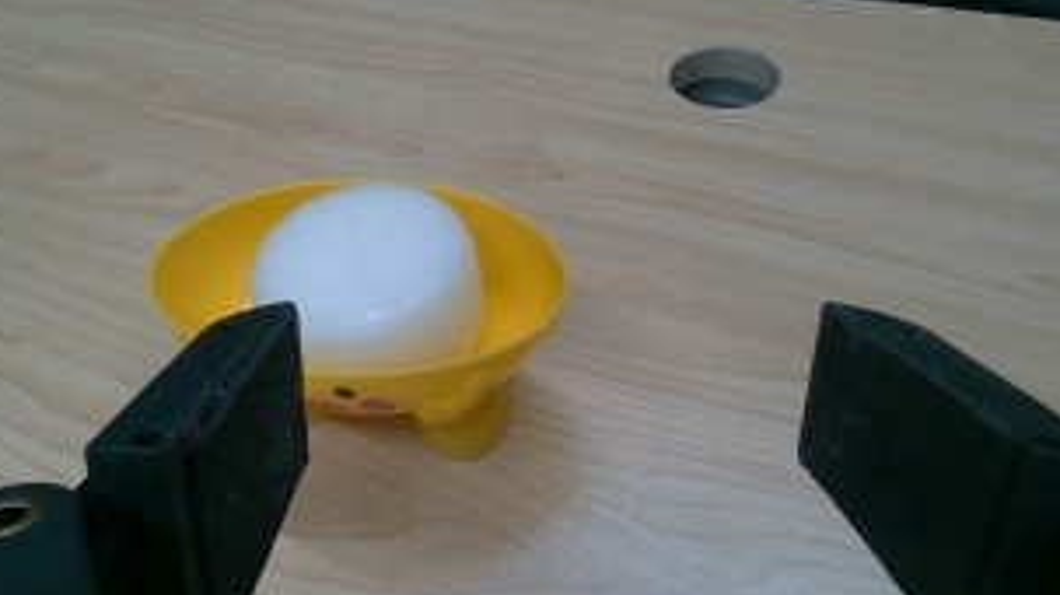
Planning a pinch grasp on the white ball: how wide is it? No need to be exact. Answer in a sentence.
I'd put it at 0.06 m.
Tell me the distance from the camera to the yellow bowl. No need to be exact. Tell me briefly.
Close to 0.20 m.
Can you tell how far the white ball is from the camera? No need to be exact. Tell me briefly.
Roughly 0.21 m from the viewpoint.
